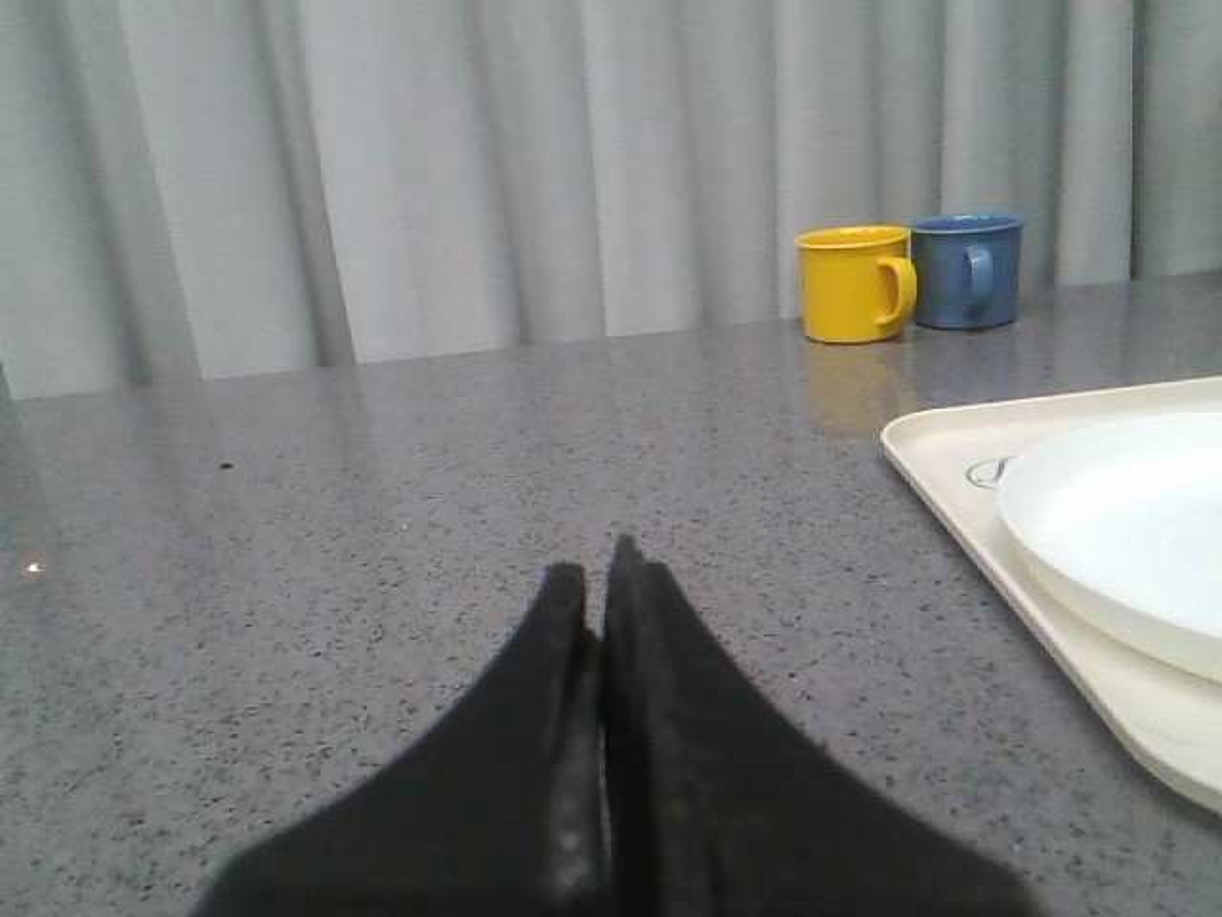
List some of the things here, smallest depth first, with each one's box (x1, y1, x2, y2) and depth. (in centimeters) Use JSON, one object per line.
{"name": "beige tray", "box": [882, 376, 1222, 812], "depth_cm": 24.2}
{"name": "white plate", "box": [999, 413, 1222, 680], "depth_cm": 34.2}
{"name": "blue mug", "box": [911, 212, 1025, 331], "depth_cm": 60.8}
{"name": "yellow mug", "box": [796, 225, 916, 344], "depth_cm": 61.1}

